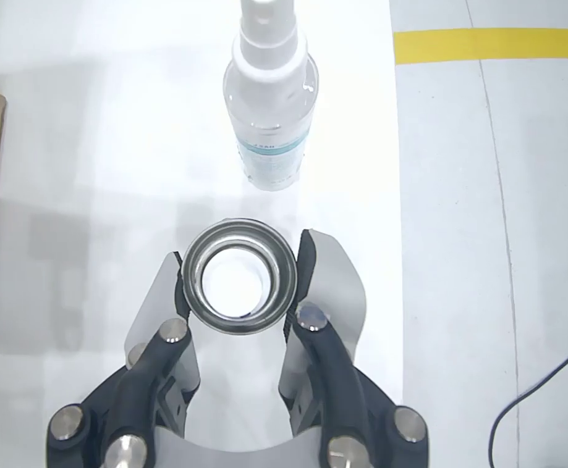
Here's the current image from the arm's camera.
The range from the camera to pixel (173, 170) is 22 cm.
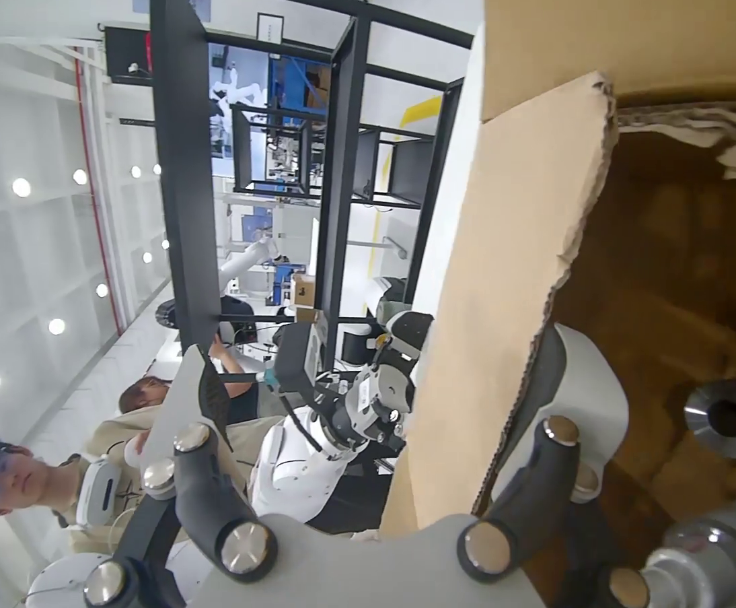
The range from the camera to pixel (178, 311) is 71 cm.
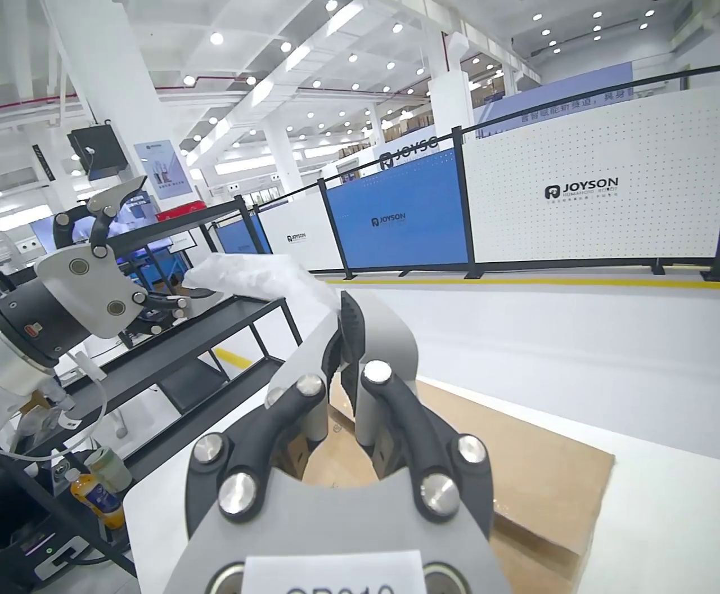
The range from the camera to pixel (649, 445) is 34 cm.
